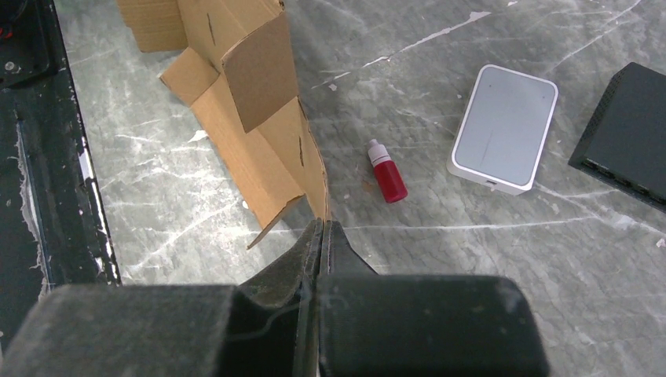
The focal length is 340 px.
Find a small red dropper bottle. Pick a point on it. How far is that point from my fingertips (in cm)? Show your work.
Where the fingertips would meet: pixel (325, 229), depth: about 14.9 cm
Small red dropper bottle: pixel (387, 174), depth: about 29.5 cm
Forward = object depth - fingertip depth = 29.5 - 14.9 = 14.6 cm
Right of the fingertips: about 4.8 cm
Down from the fingertips: about -2.9 cm
Distance = sqrt(forward^2 + right^2 + down^2) = sqrt(14.6^2 + 4.8^2 + (-2.9)^2) = 15.6 cm
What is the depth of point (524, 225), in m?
0.29
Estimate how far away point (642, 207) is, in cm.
28.8
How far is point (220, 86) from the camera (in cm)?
33.5
